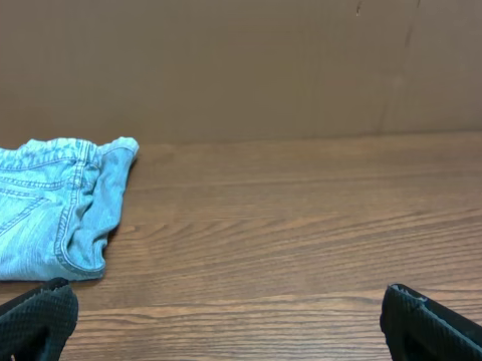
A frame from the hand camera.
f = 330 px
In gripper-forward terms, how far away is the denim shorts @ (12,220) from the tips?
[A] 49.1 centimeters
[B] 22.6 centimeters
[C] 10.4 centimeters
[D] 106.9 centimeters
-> [B] 22.6 centimeters
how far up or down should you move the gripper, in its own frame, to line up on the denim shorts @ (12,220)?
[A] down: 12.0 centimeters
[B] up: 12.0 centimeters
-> [A] down: 12.0 centimeters
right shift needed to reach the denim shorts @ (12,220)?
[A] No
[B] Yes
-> [A] No
